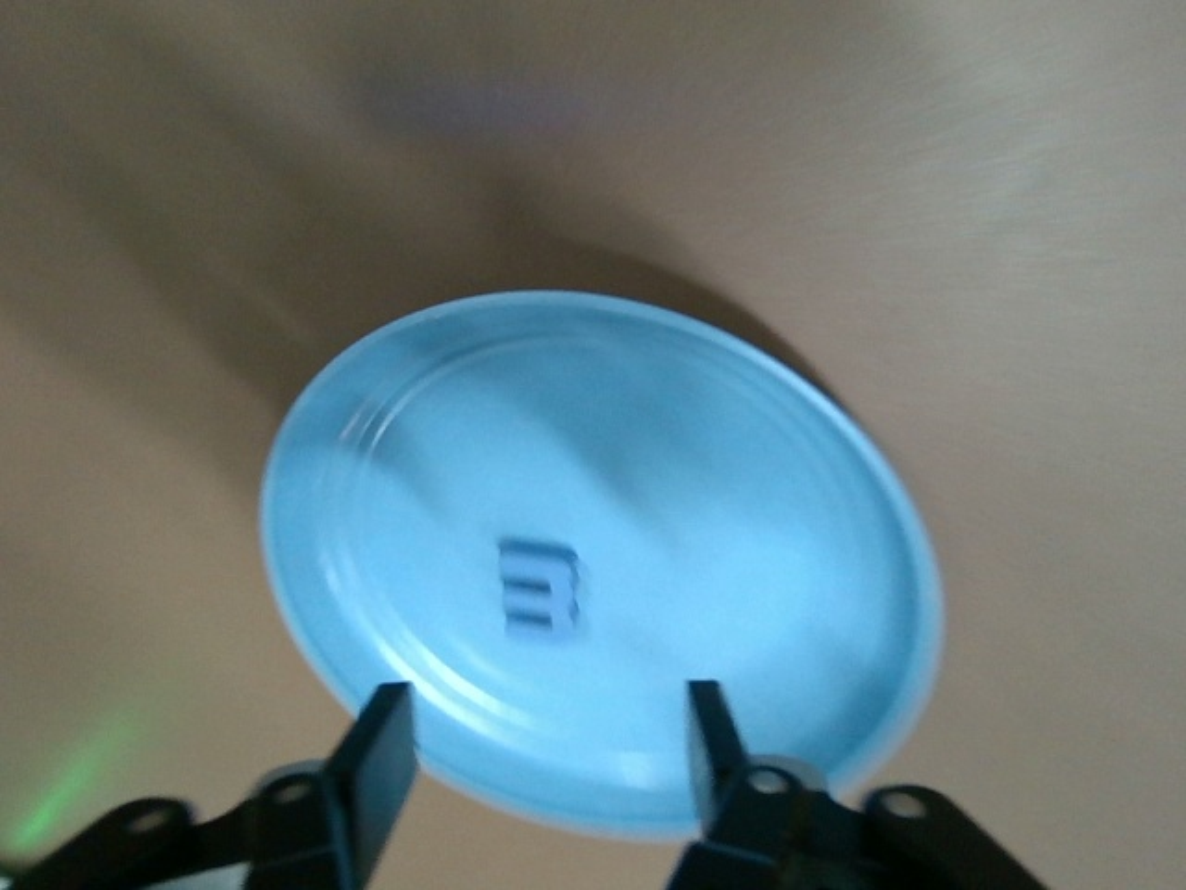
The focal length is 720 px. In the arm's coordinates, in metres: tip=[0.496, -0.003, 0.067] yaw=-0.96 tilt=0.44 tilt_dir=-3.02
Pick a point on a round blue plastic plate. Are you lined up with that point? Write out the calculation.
Round blue plastic plate: pixel (553, 508)
Where the gripper would land: (605, 545)
Gap right in the image ≈ -0.016 m
Gap up in the image ≈ 0.011 m
Image right, in the arm's axes = (cos(yaw), sin(yaw)) = (cos(-0.96), sin(-0.96)) = (0.574, -0.819)
Image up, in the arm's axes = (-sin(yaw), cos(yaw)) = (0.819, 0.574)
Move = gap right × image right + gap up × image up = -0.016 × (0.574, -0.819) + 0.011 × (0.819, 0.574) = (0.000, 0.019) m
New position = tip + move = (0.496, -0.003) + (0.000, 0.019) = (0.496, 0.016) m
Distance to move = √(0.000² + 0.019²) = 0.019 m
Lined up (within 0.02 m)? 0.019 < 0.02, so yes
